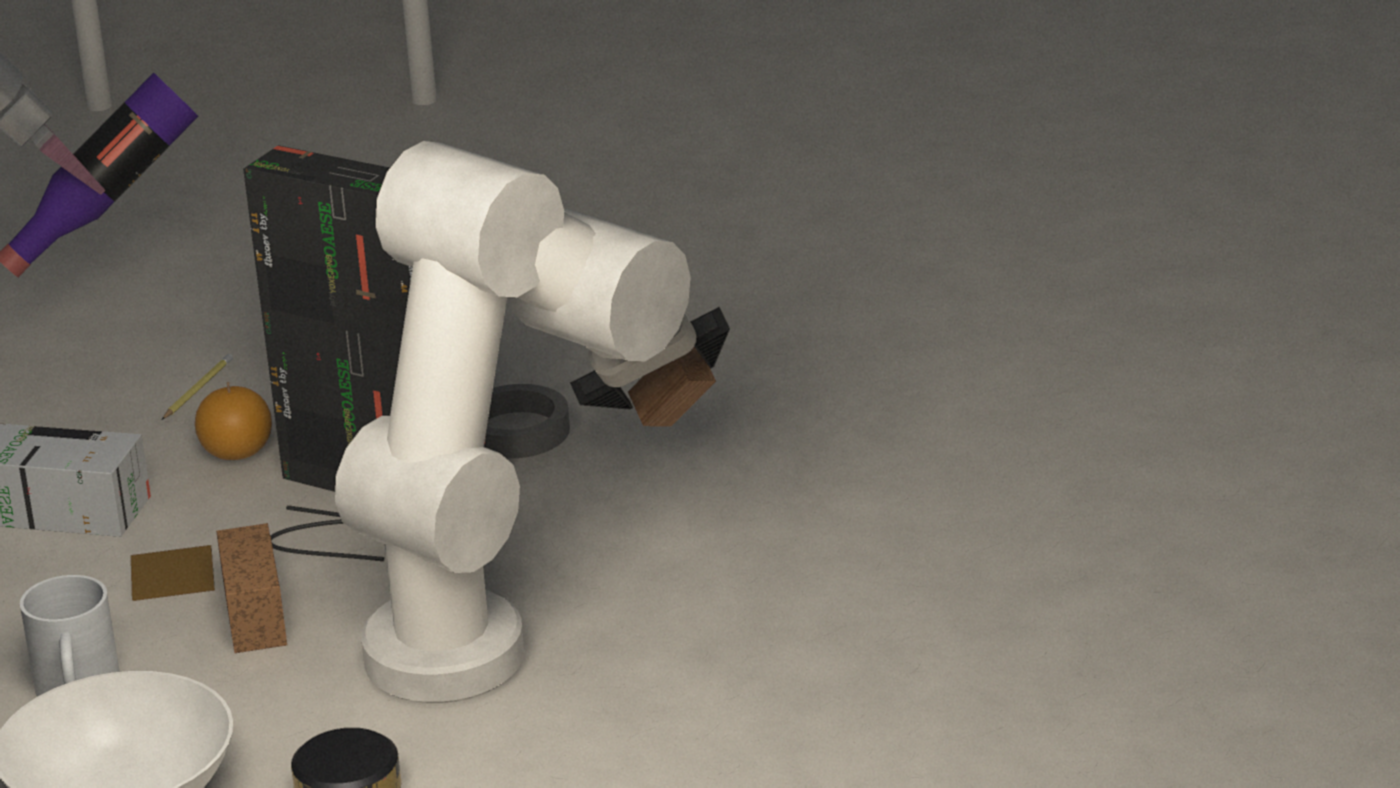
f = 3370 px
closest to lens, the pencil seen at x=198, y=385 or the mug seen at x=68, y=631 ... mug
closest to lens, the tile seen at x=172, y=573 or the spot at pixel x=664, y=183 ... tile seen at x=172, y=573
closest to lens, the spot at pixel x=4, y=754 or the spot at pixel x=239, y=424 ... spot at pixel x=4, y=754
the bottle seen at x=108, y=166 distance from lens (meters) ... 3.2
the spot at pixel x=312, y=757 depth estimate (meters) ... 2.7
